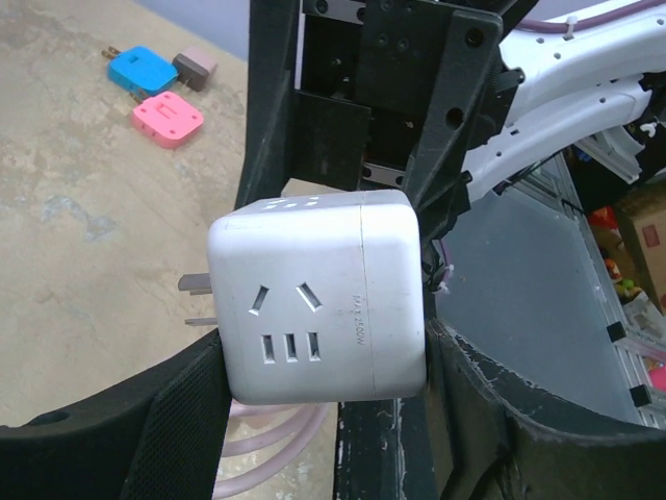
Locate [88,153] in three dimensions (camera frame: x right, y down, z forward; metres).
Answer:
(-0.229, -0.091, 0.434)

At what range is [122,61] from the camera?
502 millimetres

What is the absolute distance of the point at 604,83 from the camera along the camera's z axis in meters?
0.370

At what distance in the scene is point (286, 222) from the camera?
0.117 metres

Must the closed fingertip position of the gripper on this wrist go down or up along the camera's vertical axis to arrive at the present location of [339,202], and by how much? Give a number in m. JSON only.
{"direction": "up", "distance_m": 0.038}

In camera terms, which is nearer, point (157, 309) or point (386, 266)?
point (386, 266)

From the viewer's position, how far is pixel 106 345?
0.348 metres

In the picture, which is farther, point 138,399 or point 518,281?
point 518,281

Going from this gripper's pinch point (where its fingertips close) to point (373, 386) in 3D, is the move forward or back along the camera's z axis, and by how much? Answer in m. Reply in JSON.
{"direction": "back", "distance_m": 0.028}

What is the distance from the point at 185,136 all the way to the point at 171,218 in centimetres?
10.5

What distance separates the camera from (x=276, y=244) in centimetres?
11.6

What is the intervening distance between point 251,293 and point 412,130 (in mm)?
126

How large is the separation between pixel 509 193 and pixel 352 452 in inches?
24.49

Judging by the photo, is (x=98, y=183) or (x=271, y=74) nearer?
(x=271, y=74)

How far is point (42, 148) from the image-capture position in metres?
0.413

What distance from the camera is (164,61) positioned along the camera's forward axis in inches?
21.02

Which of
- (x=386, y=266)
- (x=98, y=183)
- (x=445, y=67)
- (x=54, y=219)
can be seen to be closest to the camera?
(x=386, y=266)

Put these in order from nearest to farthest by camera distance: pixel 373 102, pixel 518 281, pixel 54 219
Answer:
pixel 373 102 → pixel 54 219 → pixel 518 281

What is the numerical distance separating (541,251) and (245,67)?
0.577 metres

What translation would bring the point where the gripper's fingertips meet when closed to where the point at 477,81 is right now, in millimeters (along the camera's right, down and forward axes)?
(57, -93, 27)

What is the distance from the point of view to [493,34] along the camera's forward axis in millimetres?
171

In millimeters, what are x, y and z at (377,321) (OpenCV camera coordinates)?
(12, 19, 117)

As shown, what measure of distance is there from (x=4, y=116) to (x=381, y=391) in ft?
1.478

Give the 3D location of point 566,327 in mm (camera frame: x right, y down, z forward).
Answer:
(370, 122, 681)

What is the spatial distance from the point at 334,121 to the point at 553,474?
0.600 ft

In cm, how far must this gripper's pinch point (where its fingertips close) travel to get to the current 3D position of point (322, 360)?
2.9

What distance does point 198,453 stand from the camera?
108mm
